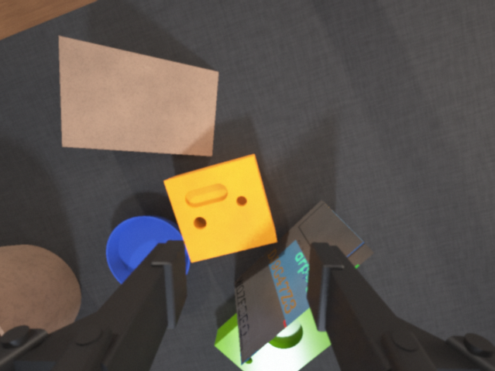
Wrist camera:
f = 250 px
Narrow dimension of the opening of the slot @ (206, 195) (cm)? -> 1.7 centimetres.
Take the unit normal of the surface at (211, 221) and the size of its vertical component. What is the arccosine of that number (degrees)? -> 0 degrees.
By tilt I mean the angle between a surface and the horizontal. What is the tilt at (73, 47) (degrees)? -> 30 degrees.
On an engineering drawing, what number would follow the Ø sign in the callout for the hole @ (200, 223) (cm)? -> 1.3 centimetres.
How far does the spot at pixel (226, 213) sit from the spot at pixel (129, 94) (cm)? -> 13.5 centimetres.
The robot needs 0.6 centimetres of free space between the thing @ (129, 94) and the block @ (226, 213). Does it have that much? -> Yes.
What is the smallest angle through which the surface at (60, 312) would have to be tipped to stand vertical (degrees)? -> 9 degrees.
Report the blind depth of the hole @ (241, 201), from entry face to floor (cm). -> 0.7 centimetres.
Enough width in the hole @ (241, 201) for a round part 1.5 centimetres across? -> No.
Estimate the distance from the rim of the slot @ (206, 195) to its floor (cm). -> 0.3 centimetres.
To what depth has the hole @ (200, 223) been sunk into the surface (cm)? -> 1.7 centimetres.
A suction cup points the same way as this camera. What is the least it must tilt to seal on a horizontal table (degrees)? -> 11 degrees.
